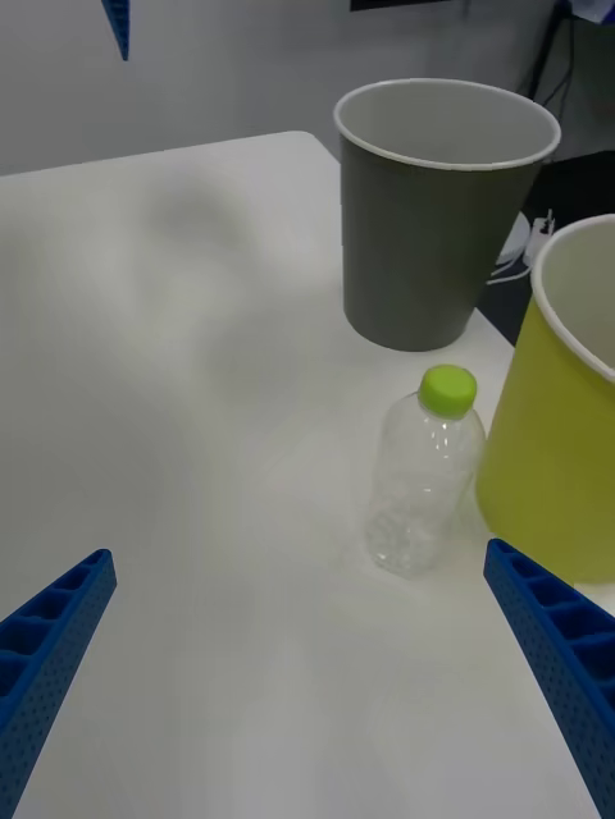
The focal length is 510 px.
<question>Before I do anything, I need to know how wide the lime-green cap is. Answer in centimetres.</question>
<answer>It measures about 3.0 cm.</answer>
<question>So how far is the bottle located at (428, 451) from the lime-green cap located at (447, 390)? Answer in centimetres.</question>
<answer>The distance is about 4.1 cm.</answer>
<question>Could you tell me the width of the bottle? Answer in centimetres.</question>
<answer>My estimate is 6.0 cm.</answer>
